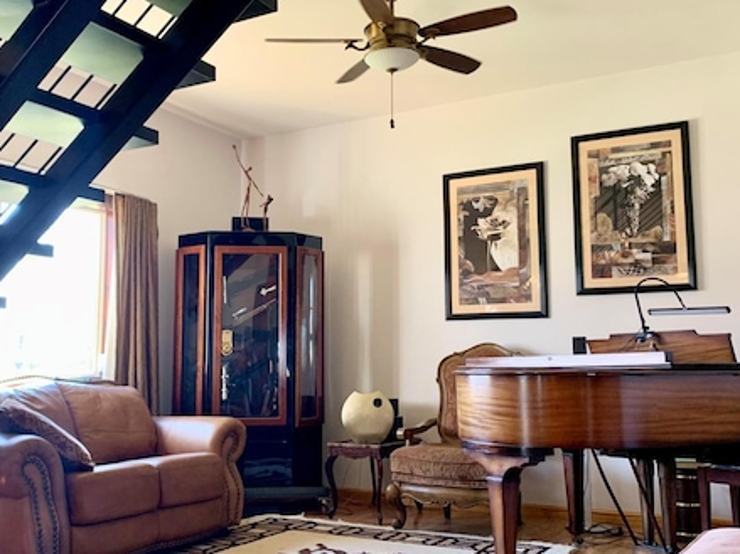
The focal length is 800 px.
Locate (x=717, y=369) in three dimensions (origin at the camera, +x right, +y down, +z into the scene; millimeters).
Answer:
(1243, 333, 2972)

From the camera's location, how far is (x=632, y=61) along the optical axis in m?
5.11

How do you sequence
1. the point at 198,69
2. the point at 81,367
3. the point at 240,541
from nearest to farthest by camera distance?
1. the point at 198,69
2. the point at 240,541
3. the point at 81,367

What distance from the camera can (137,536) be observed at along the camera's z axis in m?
3.65

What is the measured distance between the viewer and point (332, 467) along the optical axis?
17.8ft

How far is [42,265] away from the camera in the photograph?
4.79 metres

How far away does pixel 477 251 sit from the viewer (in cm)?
561

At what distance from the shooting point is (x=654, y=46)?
4.87 meters

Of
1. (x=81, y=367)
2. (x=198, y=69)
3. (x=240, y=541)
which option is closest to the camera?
(x=198, y=69)

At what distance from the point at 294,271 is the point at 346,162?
1186 millimetres

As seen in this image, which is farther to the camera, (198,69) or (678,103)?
(678,103)

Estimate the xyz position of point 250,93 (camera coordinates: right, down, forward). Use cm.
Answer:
(-83, -127, 546)

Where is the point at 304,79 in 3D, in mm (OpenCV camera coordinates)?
(-432, -1290, 5200)

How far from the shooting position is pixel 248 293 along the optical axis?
5.38 meters

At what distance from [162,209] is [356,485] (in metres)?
2.48

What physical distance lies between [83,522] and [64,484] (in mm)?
188

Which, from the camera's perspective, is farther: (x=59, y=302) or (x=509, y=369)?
(x=59, y=302)

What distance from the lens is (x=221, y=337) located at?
5296 mm

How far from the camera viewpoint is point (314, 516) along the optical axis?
5.11 m

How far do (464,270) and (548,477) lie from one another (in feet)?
4.85

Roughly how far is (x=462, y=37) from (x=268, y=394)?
2.56 m

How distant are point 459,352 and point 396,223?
44.2 inches

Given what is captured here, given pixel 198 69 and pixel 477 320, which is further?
pixel 477 320
